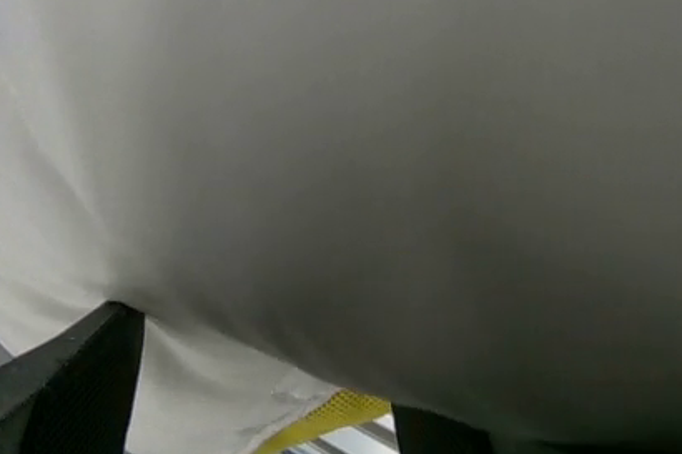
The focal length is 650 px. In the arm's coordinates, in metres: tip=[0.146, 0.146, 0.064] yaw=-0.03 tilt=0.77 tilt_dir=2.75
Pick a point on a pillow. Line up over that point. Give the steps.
Pillow: pixel (378, 102)
Going straight down, the gripper lands at: (261, 295)
Gap right in the image ≈ 0.035 m
Gap up in the image ≈ 0.066 m
Image right, in the arm's axes = (cos(yaw), sin(yaw)) = (cos(-0.03), sin(-0.03)) = (1.000, -0.030)
Image up, in the arm's axes = (-sin(yaw), cos(yaw)) = (0.030, 1.000)
Move = gap right * image right + gap up * image up = 0.035 * (1.000, -0.030) + 0.066 * (0.030, 1.000) = (0.037, 0.065) m
New position = tip + move = (0.146, 0.146) + (0.037, 0.065) = (0.183, 0.211) m
Distance to move = sqrt(0.037^2 + 0.065^2) = 0.075 m
Lined up to begin with (within 0.02 m)? 0.075 >= 0.02, so no
